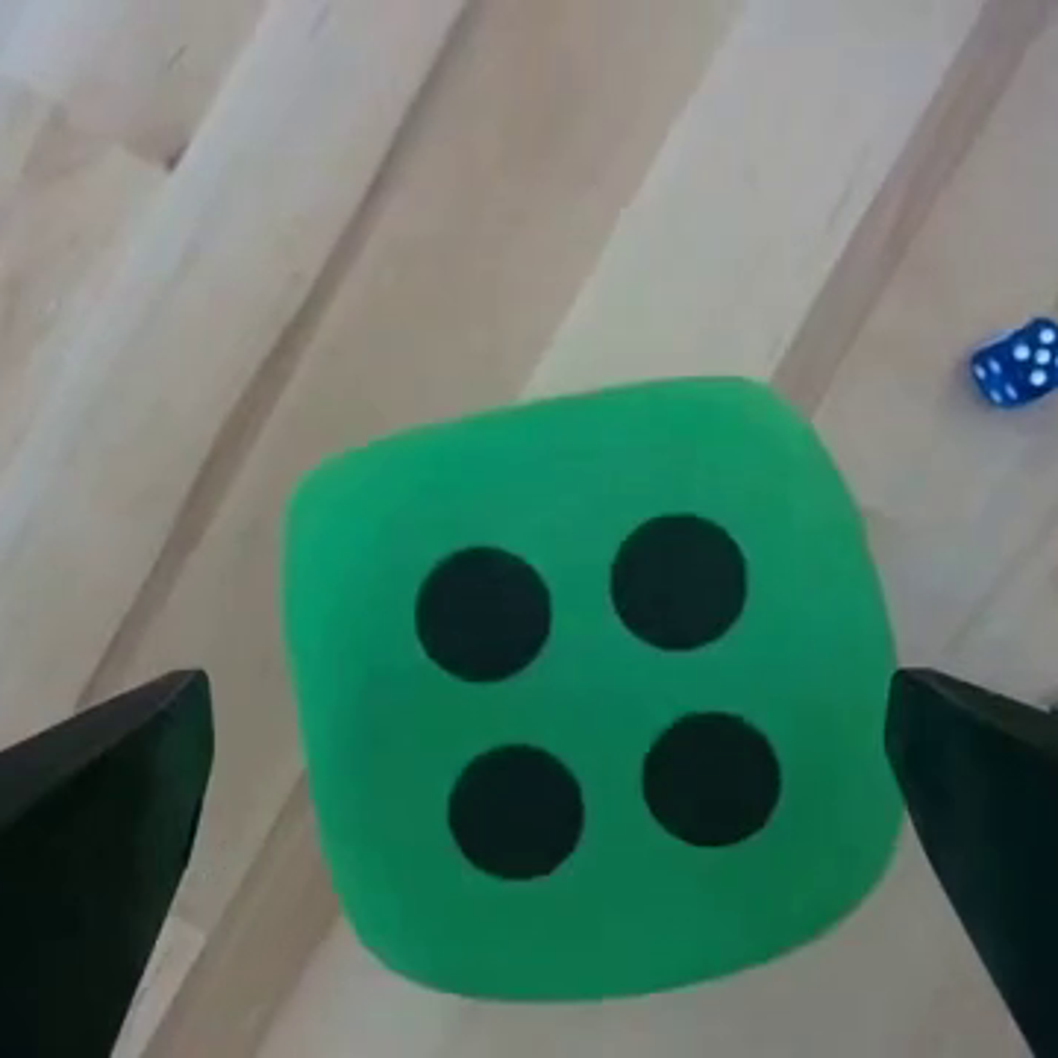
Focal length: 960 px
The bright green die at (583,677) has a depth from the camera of twelve centimetres.
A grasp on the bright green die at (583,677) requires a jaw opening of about eight centimetres.
